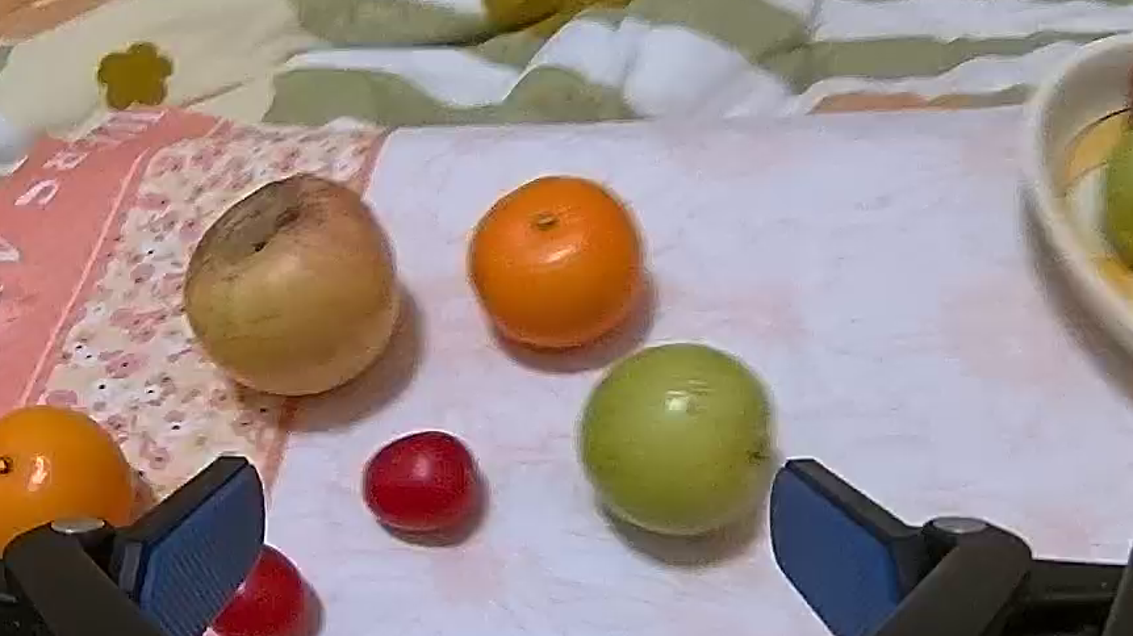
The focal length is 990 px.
If this photo were printed on thin paper and viewed from the front, which side would the brownish apple @ [292, 285] be on, left or right?
left

Suppose this photo were printed on window glass so it reads correctly from indoors. Seen from indoors, is the green apple @ [677, 438] to the left or right of the brownish apple @ [292, 285]?
right

